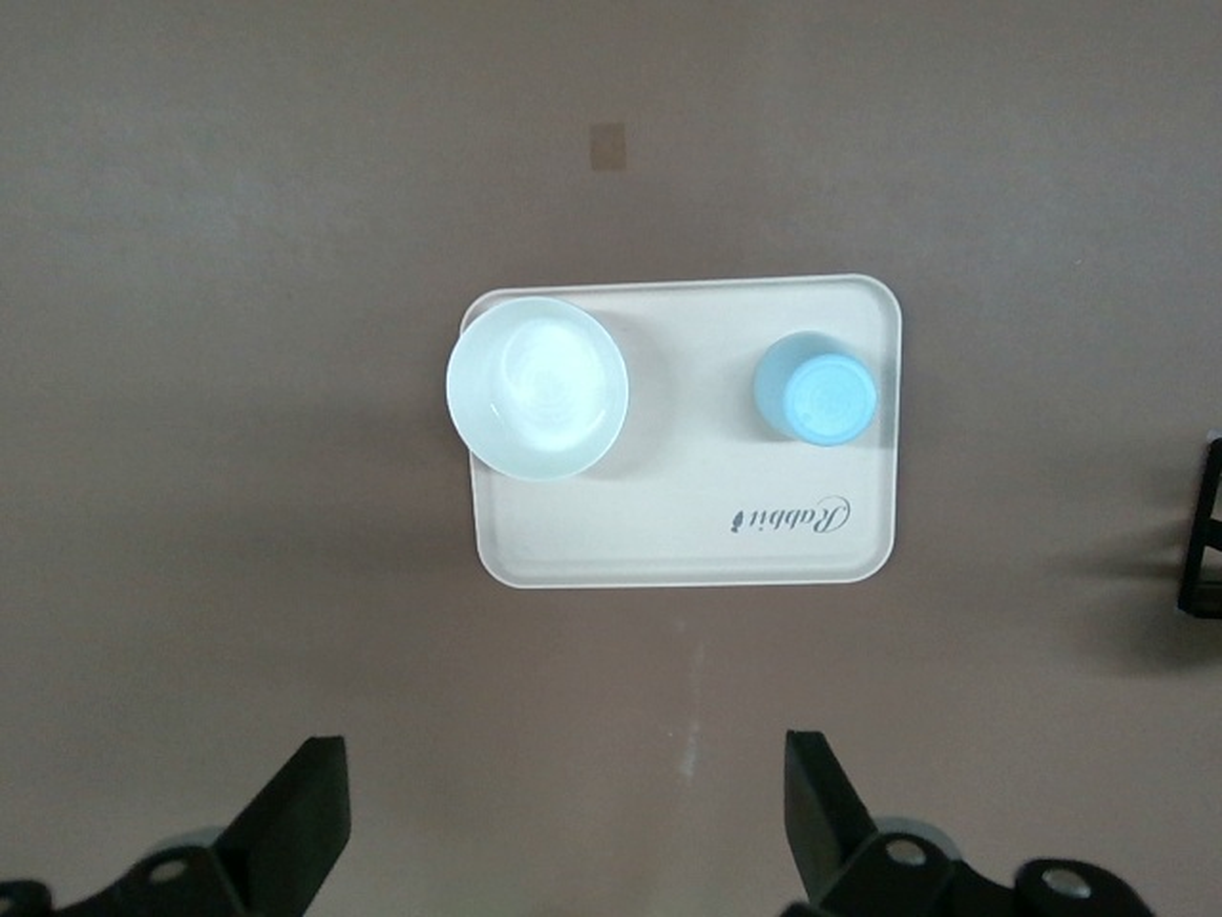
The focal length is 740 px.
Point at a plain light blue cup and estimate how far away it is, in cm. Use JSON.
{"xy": [816, 396], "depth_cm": 42.7}
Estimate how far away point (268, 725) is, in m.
0.609
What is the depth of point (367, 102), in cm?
50.4
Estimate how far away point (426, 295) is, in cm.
52.8
